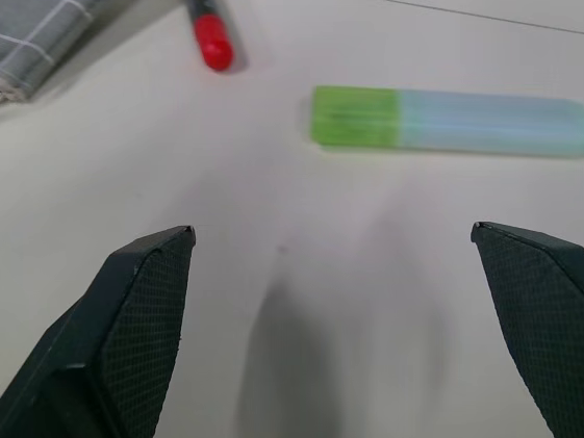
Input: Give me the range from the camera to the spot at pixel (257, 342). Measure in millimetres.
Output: 126
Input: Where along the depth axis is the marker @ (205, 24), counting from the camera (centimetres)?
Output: 20.9
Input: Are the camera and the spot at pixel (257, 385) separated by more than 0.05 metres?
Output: yep
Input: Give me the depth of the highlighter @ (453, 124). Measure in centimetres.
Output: 16.1
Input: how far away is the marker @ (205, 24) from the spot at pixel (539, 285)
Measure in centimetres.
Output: 19.6
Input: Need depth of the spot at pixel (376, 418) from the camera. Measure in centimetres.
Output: 11.6
